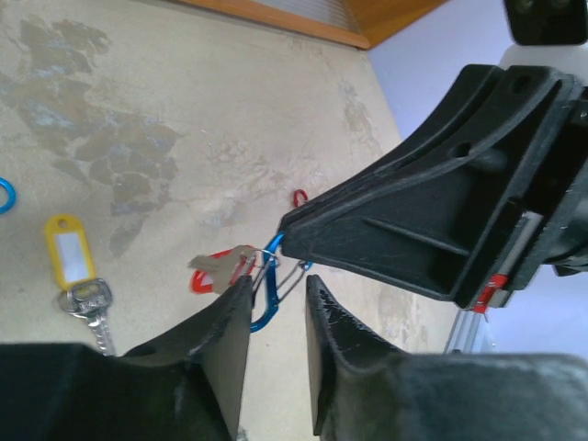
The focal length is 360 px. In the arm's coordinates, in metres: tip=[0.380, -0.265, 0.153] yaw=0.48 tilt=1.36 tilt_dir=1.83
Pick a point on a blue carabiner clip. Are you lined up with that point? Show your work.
Blue carabiner clip: at (5, 184)
Spot straight below the gripper: (264, 287)
Offset right in the picture ≈ -0.089 m
Offset up in the picture ≈ 0.062 m
Picture right, in the arm's axes = (cos(yaw), sin(yaw)) = (cos(0.48), sin(0.48)) = (0.887, 0.462)
Picture up, in the arm's axes = (-sin(yaw), cos(yaw)) = (-0.462, 0.887)
Move = offset right × picture right + offset up × picture up = -0.089 × (0.887, 0.462) + 0.062 × (-0.462, 0.887) = (-0.108, 0.014) m
Goal = tip + move = (0.380, -0.265) + (-0.108, 0.014) = (0.272, -0.251) m
Distance to move = √((-0.108)² + 0.014²) = 0.109 m
Lined up (within 0.02 m)? 0.109 ≥ 0.02, so no
